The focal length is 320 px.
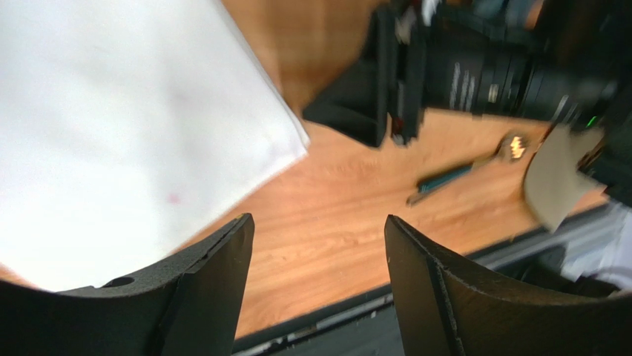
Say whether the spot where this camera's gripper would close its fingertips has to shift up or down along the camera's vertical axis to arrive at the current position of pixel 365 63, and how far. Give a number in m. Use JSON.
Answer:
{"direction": "up", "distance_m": 0.099}

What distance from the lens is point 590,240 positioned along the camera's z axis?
624mm

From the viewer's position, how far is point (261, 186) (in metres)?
0.309

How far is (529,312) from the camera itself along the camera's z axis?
0.151 feet

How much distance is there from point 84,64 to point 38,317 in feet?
0.827

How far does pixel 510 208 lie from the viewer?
0.487 meters

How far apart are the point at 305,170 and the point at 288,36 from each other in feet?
0.412

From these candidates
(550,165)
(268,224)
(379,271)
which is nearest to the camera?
(268,224)

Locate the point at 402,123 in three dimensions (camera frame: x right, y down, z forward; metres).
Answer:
(0.059, -0.042, 0.234)

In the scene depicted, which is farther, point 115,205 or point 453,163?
point 453,163

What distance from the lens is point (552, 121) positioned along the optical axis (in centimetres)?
19.9

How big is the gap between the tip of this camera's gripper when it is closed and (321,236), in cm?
21.0

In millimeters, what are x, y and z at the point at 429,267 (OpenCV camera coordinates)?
(30, 24, 88)

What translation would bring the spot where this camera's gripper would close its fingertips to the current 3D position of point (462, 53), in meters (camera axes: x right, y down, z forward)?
(0.089, -0.098, 0.049)

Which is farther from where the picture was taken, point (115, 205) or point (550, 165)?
point (550, 165)

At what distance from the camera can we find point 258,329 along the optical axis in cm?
35.4

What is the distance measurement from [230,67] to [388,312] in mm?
361

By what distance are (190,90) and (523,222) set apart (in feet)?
1.707

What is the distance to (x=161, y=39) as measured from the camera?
0.242 metres

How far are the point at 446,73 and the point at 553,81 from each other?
60 mm

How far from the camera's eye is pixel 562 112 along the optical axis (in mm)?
192

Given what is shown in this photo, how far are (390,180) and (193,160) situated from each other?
0.707 feet

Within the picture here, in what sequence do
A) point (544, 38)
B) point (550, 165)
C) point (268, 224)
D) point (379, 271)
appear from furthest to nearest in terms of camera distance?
1. point (550, 165)
2. point (379, 271)
3. point (268, 224)
4. point (544, 38)

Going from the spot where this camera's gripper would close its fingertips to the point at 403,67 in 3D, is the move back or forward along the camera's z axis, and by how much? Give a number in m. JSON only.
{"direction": "forward", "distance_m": 0.057}

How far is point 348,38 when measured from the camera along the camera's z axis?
0.305 meters

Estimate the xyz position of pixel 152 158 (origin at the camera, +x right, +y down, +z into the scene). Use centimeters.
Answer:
(-13.9, -1.9, 26.3)
